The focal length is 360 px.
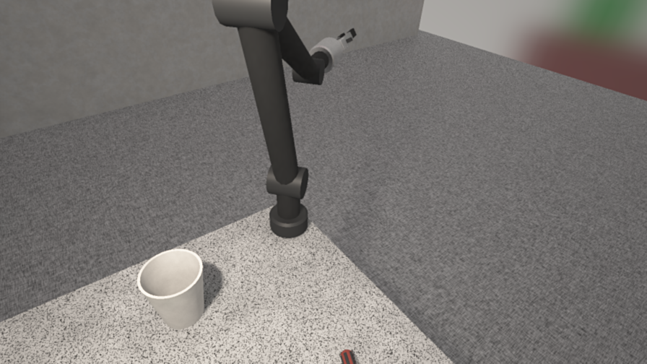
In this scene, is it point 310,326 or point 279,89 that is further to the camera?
point 310,326

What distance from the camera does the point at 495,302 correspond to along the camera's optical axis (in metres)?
1.636

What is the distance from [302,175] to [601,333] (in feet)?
5.577

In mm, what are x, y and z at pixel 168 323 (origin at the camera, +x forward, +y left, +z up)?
(476, 206, -189)

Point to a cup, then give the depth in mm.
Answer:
(173, 280), 502 mm

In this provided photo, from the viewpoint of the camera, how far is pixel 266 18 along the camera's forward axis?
0.324 m

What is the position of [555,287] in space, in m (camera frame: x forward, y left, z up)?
(1.717, -1.116, -0.505)

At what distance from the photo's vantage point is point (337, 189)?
224.9cm

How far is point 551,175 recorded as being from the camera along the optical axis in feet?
8.075

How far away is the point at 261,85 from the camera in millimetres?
401

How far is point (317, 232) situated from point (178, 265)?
0.786 feet

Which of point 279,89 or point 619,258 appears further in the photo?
point 619,258

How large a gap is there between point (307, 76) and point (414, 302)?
1273 mm

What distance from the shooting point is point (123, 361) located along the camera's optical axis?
0.448m

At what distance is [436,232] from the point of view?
197.7cm

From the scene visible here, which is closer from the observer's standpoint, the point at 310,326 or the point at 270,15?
the point at 270,15

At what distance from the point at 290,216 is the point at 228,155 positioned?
6.586ft

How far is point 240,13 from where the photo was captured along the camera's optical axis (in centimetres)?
32.6
